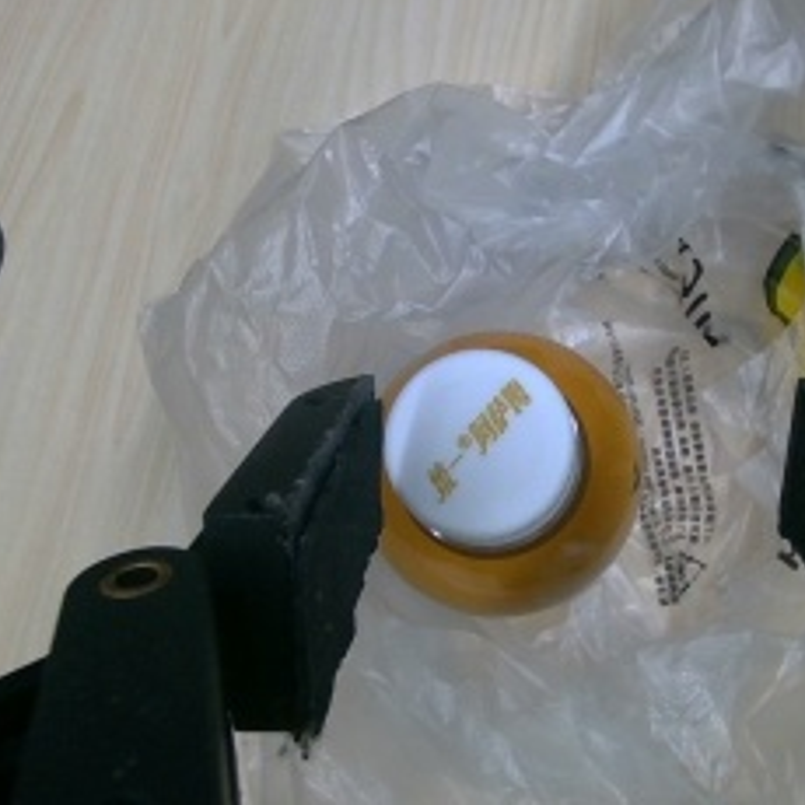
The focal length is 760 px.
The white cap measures 3.1 cm across.
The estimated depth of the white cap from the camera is 11.5 cm.
